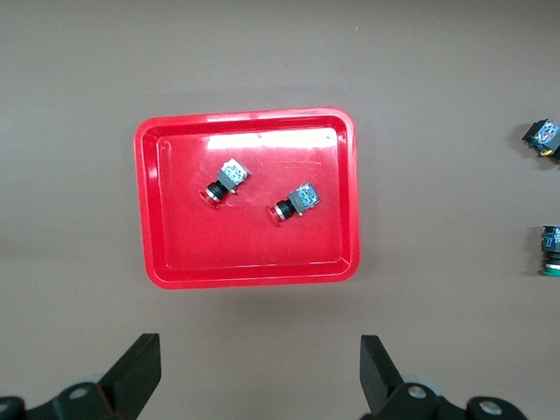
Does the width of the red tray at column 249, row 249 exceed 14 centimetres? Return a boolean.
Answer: true
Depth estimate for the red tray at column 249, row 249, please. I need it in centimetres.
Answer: 54.7
